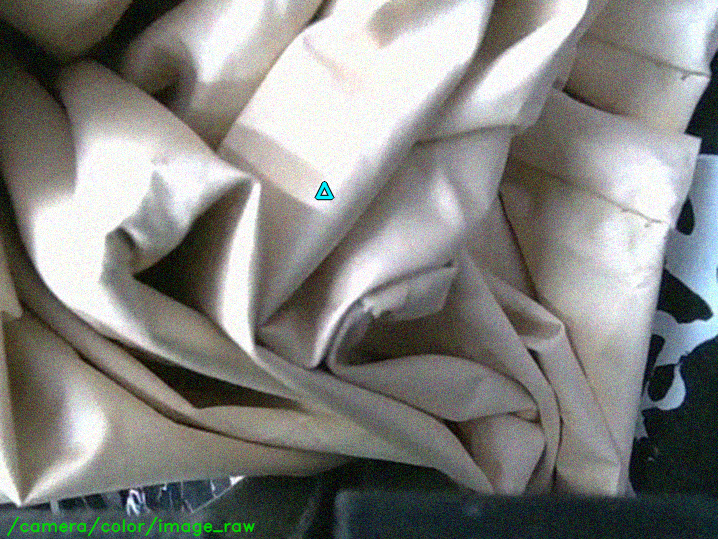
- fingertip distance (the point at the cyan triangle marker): 3.3 inches
